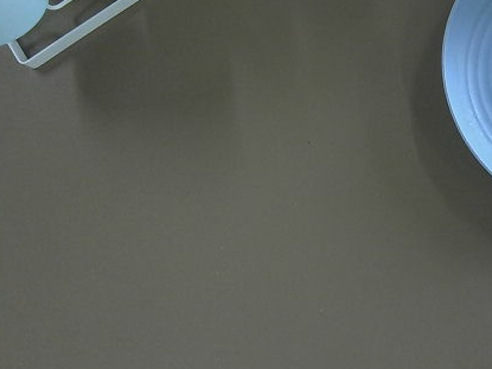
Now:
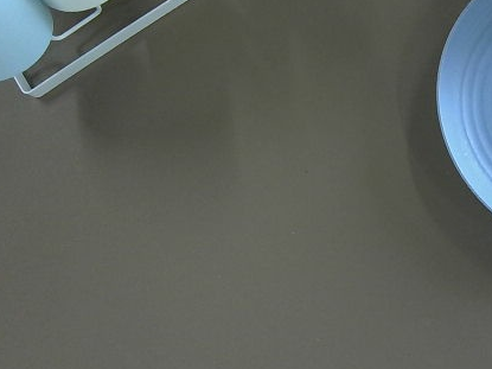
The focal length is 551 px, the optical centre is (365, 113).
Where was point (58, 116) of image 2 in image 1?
[55, 88]
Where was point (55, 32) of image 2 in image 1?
[51, 1]
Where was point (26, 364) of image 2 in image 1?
[26, 338]
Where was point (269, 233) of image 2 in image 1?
[272, 205]
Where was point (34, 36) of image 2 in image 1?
[30, 2]
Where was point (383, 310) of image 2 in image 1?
[388, 281]
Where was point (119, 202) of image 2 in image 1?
[118, 174]
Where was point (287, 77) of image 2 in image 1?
[289, 48]
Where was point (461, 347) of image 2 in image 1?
[467, 318]
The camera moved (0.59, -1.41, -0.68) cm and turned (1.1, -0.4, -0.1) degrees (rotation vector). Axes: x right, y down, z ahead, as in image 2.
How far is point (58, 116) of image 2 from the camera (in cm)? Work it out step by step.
Match in image 1: (55, 88)
Lens distortion: small
Without the rotation = (55, 88) rotated by (-1.1, 0.4, 0.1) degrees = (60, 98)
Shift in y = 98 - 116 = -18 px
Pixels from centre = 98 - 113 = -15 px
Depth = (focal length * move down - pixels from centre * move ahead) / shift = (551 * (-1.41) - (-15) * (-0.68)) / (-18) = (-776.91 - 10.2) / (-18) = -787.11 / (-18) = 43.7 cm
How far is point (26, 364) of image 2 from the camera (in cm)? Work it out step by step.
Match in image 1: (26, 338)
Lens distortion: small
Without the rotation = (26, 338) rotated by (-1.1, 0.4, 0.1) degrees = (28, 349)
Shift in y = 349 - 364 = -15 px
Pixels from centre = 349 - 113 = 236 px
Depth = (focal length * move down - pixels from centre * move ahead) / shift = (551 * (-1.41) - 236 * (-0.68)) / (-15) = (-776.91 - (-160.48)) / (-15) = -616.43 / (-15) = 41.1 cm
